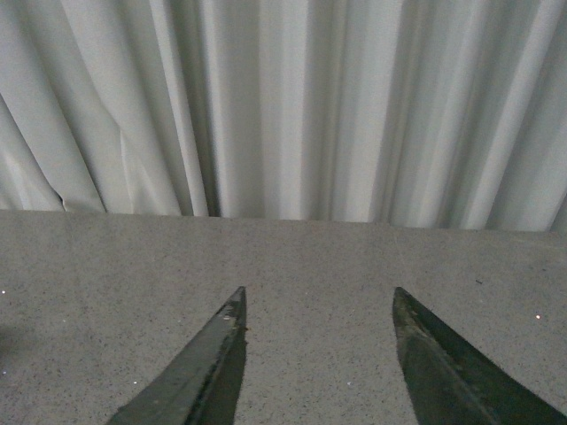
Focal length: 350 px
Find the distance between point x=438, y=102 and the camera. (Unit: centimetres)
58.4 cm

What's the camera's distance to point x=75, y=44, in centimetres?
56.2 cm

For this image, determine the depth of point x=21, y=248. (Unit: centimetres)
60.3 cm

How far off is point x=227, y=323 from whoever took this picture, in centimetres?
8.1 cm

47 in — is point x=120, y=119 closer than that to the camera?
yes

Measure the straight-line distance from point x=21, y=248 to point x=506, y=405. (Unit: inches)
28.8 in

